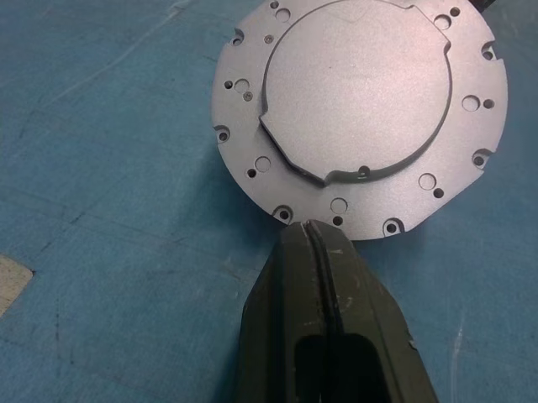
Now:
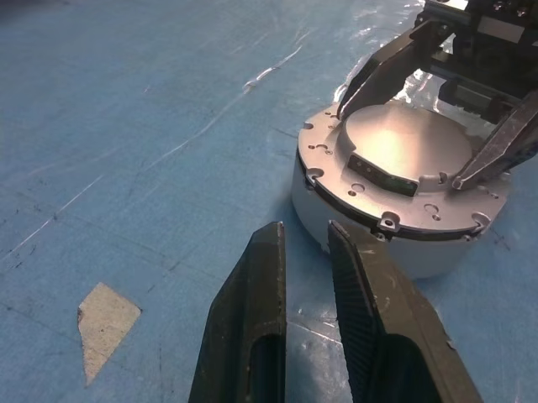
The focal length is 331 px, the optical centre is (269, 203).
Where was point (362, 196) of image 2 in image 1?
moved
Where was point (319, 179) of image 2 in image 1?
moved
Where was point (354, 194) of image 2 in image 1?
moved
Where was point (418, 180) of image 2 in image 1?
moved
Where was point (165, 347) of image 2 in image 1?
[63, 312]
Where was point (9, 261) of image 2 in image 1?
out of view
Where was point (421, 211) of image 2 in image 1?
moved
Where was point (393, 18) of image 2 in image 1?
out of view
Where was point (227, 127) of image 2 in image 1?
[148, 55]
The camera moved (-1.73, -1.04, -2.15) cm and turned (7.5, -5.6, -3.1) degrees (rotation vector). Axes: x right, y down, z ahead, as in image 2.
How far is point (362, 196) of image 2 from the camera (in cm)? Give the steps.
Same point in image 1: it moved, so can't triangulate
Depth by eye ≈ 12.6 cm
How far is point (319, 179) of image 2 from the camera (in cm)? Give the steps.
Same point in image 1: it moved, so can't triangulate
Depth by eye ≈ 13.1 cm
